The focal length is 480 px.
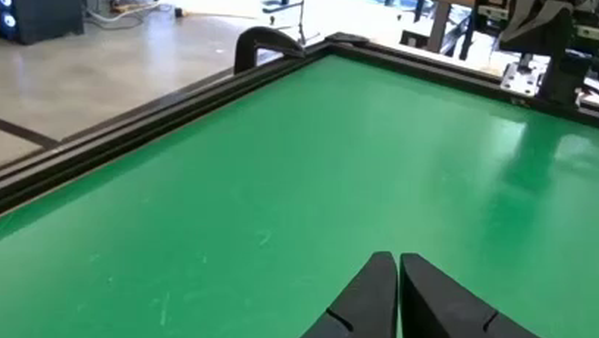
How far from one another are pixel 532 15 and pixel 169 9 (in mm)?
4087

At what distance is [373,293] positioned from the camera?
0.264ft

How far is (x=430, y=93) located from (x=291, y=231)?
41.1 cm

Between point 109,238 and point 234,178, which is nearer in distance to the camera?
point 109,238

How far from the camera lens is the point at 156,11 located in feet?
13.810

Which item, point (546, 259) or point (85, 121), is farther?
point (85, 121)

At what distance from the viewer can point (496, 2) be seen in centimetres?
54.4

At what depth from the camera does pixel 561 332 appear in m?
0.285

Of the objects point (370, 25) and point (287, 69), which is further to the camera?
point (370, 25)

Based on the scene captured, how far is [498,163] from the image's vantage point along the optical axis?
0.502 metres

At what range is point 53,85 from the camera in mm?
2630

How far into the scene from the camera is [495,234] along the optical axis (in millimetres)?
379

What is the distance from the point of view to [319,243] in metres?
0.347

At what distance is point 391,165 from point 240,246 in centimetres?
19.9

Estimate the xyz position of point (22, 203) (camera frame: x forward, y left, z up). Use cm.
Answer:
(36.2, 19.7, -2.5)

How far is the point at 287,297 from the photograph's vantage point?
294 millimetres

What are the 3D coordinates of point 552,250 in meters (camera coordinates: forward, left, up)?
(0.367, -0.209, -0.067)

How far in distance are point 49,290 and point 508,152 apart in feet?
1.524

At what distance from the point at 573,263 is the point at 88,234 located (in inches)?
14.19

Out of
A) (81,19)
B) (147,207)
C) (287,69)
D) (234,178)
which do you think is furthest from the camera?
(81,19)

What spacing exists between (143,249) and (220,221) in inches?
2.36

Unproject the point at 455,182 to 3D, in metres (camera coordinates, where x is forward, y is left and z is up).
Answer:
(0.451, -0.153, -0.014)

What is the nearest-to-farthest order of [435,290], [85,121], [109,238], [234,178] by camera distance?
[435,290] → [109,238] → [234,178] → [85,121]
